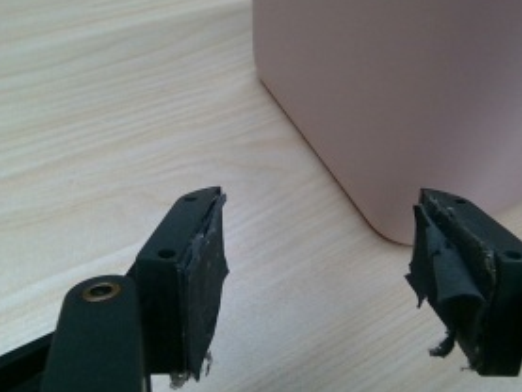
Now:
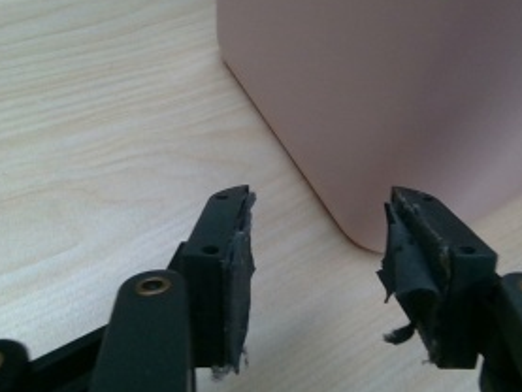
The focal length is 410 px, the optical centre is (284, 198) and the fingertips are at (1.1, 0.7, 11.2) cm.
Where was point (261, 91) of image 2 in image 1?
[294, 103]
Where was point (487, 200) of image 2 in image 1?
[506, 193]
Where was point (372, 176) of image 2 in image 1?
[395, 176]
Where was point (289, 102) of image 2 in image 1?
[319, 111]
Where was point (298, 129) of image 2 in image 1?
[329, 134]
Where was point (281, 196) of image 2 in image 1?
[315, 196]
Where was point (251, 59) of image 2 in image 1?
[285, 76]
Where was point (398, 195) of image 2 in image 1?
[428, 197]
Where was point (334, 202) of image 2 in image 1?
[362, 200]
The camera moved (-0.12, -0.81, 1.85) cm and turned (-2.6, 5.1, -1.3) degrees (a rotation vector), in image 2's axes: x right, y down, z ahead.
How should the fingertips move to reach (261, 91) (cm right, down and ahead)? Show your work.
Same point in image 1: (294, 103)
Lens distortion: small
Corrected for the turn = (294, 103) rotated by (2.6, -5.1, 1.3) degrees = (260, 83)
Shift in y = 83 - 91 = -8 px, too small to triangulate
Depth by eye: about 18.1 cm
Right of the camera = (x - centre x) * depth / focal length = (261 - 284) * 18.1 / 410 = -1.0 cm
Down from the camera = (y - centre y) * depth / focal length = (91 - 198) * 18.1 / 410 = -4.7 cm
From the fingertips = (right, down, depth) - fingertips = (-1.0, -4.7, 18.1) - (1.1, 0.7, 11.2) = (-2.1, -5.4, 6.9) cm
If I closed now, would that point be between the fingertips? no
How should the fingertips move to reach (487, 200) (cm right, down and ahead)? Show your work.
Same point in image 1: (506, 193)
Lens distortion: small
Corrected for the turn = (506, 193) rotated by (2.6, -5.1, 1.3) degrees = (461, 179)
Shift in x = 461 - 487 = -26 px
Pixels from centre = 461 - 284 = 177 px
Depth = (focal length * move right - pixels from centre * move ahead) / shift = (410 * (-0.12) - 177 * 1.85) / (-26) = (-49.2 - 327.45) / (-26) = -376.65 / (-26) = 14.5 cm
Right of the camera = (x - centre x) * depth / focal length = (487 - 284) * 14.5 / 410 = 7.2 cm
Down from the camera = (y - centre y) * depth / focal length = (200 - 198) * 14.5 / 410 = 0.1 cm
From the fingertips = (right, down, depth) - fingertips = (7.2, 0.1, 14.5) - (1.1, 0.7, 11.2) = (6.1, -0.6, 3.3) cm
If I closed now, would that point be between the fingertips? no
